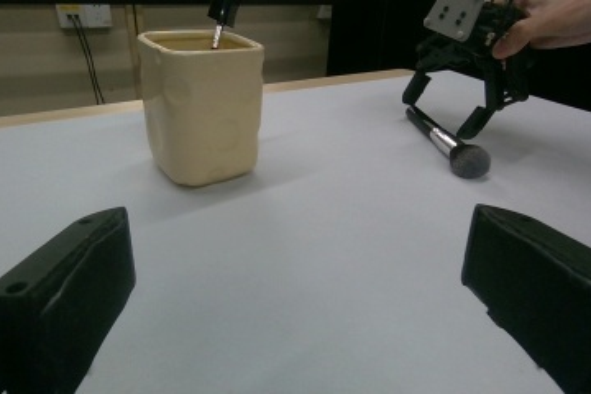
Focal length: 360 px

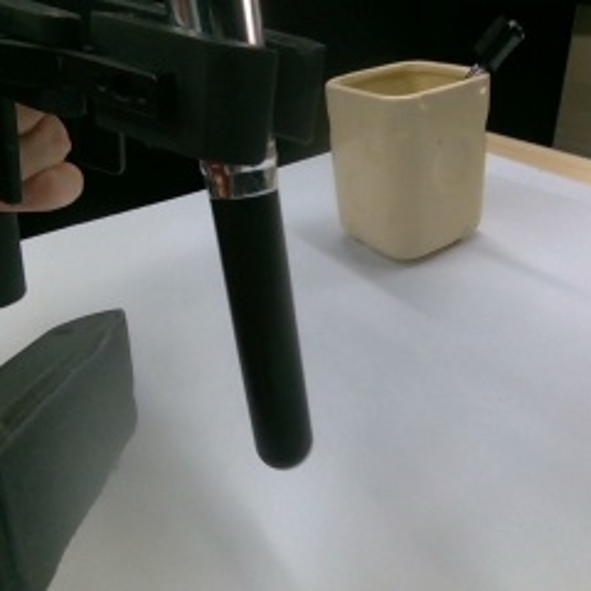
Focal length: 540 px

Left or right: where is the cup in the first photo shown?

left

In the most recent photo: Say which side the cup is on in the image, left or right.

right

